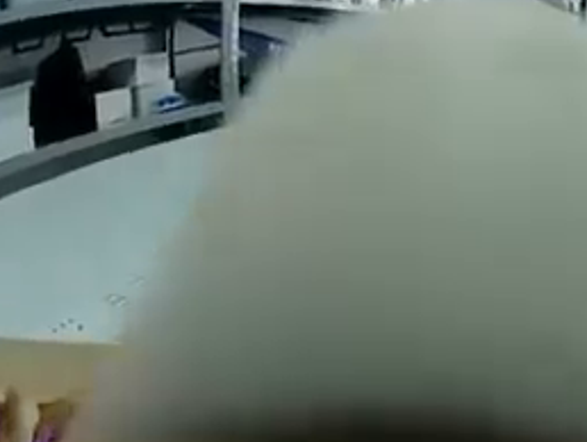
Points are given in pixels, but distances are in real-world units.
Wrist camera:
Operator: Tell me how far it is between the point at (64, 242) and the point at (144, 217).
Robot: Going straight from the point at (64, 242) to the point at (144, 217) covers 8.8cm.
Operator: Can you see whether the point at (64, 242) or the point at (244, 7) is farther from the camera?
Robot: Of the pair the point at (64, 242) and the point at (244, 7), the one farther out is the point at (244, 7).
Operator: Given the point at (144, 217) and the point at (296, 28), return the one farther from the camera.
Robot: Of the point at (144, 217) and the point at (296, 28), the one with the larger depth is the point at (296, 28).
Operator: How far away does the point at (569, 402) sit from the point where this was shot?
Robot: Seen from the camera, the point at (569, 402) lies at a depth of 3.7cm.
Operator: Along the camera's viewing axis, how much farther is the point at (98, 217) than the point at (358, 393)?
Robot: Taking the point at (358, 393) as the reference, the point at (98, 217) is farther away by 46.1cm.
